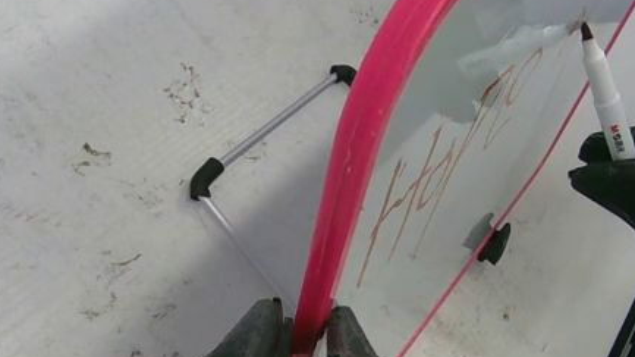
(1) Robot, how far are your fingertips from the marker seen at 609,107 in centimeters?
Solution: Around 17.7 centimetres, I'd say.
